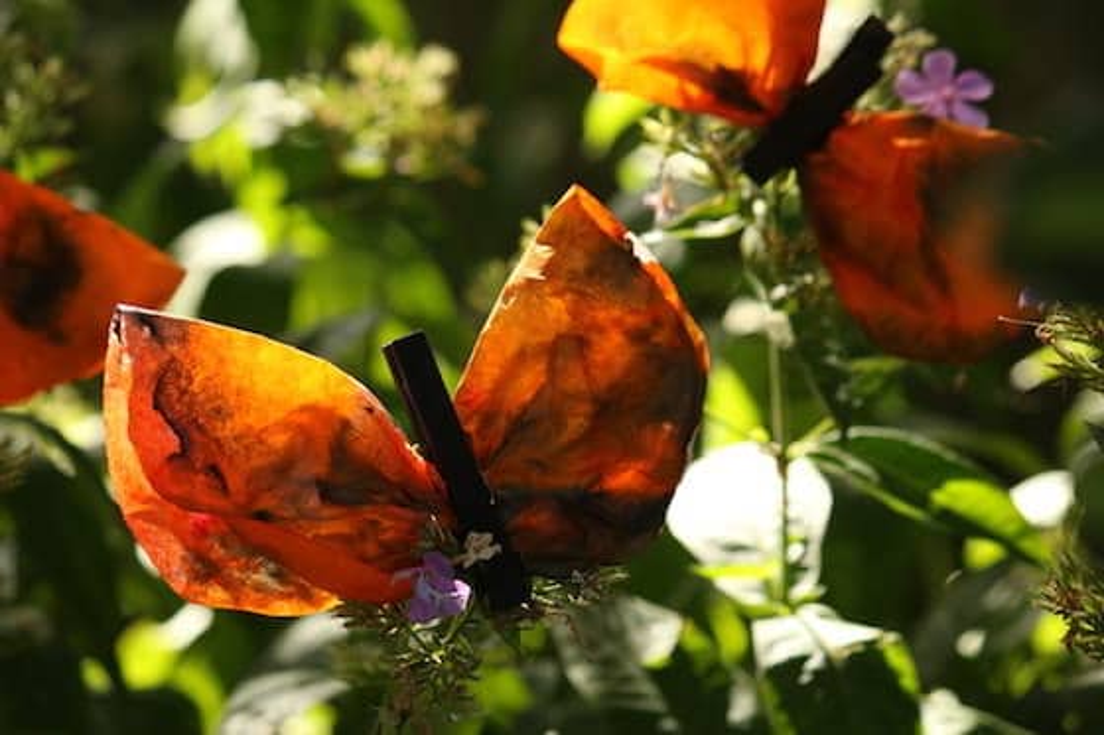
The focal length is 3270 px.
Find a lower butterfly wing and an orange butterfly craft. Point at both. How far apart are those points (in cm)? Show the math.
Lower butterfly wing: at (582, 393), depth ≈ 81.2 cm
Orange butterfly craft: at (347, 471), depth ≈ 80.0 cm
Difference in the image plane ≈ 6.1 cm
Depth difference = 81.2 - 80.0 = 1.2 cm
Distance = sqrt(difference in the image plane^2 + depth difference^2) = sqrt(6.1^2 + 1.2^2) = 6.2 cm
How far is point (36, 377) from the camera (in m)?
0.901
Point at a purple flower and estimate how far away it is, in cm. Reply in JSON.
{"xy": [945, 89], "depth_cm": 92.2}
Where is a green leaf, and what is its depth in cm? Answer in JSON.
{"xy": [929, 485], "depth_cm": 93.6}
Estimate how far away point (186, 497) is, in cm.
79.2
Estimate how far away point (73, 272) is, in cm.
92.0
